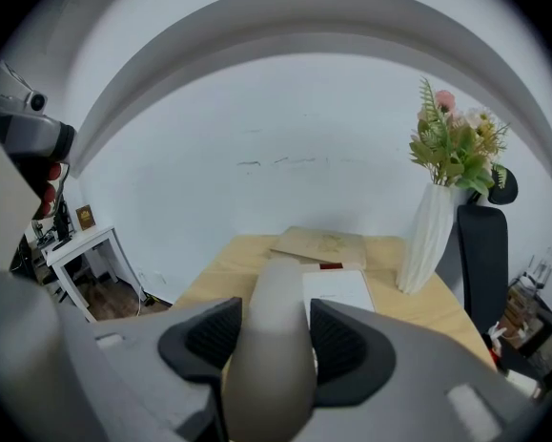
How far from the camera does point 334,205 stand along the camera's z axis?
17.59 inches

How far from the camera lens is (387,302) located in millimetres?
211

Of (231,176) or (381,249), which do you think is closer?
(381,249)

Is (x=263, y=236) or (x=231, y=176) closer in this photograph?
(x=231, y=176)

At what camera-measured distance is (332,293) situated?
0.191 m

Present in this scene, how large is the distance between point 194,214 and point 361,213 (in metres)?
0.642

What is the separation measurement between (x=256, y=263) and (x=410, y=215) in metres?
0.543

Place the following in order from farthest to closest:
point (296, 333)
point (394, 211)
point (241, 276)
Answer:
point (394, 211)
point (241, 276)
point (296, 333)

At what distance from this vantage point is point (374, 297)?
22.9 cm

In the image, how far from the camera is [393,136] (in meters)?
0.331

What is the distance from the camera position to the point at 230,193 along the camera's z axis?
1.649 ft

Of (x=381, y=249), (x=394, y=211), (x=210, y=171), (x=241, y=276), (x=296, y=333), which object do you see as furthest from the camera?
(x=210, y=171)

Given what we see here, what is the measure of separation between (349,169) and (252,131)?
1.058 feet

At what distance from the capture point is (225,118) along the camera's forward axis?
41.1 centimetres

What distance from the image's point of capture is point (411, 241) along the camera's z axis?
20.6 cm

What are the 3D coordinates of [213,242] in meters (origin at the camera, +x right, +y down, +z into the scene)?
(-0.278, 0.095, 0.601)

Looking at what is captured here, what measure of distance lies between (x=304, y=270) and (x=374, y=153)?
0.403 m

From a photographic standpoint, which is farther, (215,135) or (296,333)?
(215,135)

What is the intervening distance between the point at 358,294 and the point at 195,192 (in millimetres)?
606

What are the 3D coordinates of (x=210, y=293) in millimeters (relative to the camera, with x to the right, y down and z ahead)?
(-149, 162, 285)

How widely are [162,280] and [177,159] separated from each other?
87.9 centimetres

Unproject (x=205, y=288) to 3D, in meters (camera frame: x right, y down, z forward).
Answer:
(-0.167, 0.158, 0.299)

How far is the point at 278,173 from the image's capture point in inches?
17.57
